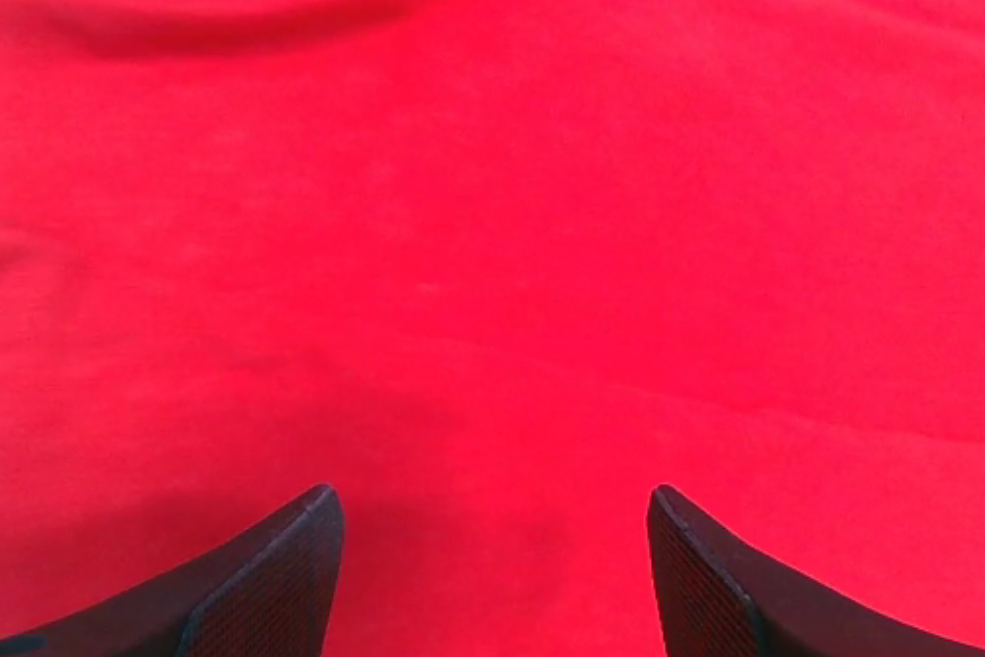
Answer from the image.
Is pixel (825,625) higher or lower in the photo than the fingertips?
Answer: In the photo, pixel (825,625) appears lower than the fingertips.
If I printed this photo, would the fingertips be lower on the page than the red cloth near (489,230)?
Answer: Yes.
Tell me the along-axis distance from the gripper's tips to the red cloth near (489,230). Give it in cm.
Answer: That'd be 9.1cm.
